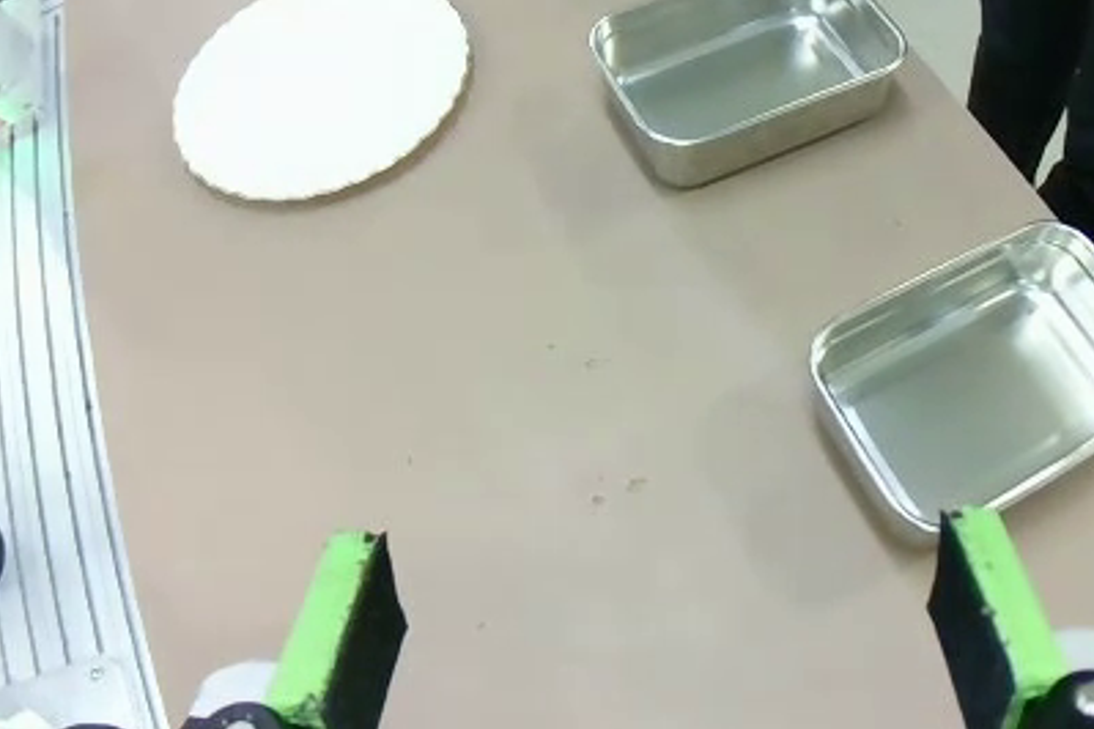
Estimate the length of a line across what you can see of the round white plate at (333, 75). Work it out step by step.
True span ≈ 22.0 cm
Edges: (182, 154), (457, 17)
Apparent span = √((457 - 182)² + (154 - 17)²) = 307 px
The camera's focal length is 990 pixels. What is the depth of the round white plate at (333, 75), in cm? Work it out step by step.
Distance from the camera = focal length × true span / apparent span = 990 × 22.0 / 307 = 70.9 cm
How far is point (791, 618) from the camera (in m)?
0.467
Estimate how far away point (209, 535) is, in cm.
51.1
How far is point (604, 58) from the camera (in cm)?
62.5
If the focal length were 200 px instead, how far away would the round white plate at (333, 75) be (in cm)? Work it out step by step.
Distance from the camera = focal length × true span / apparent span = 200 × 22.0 / 307 = 14.3 cm
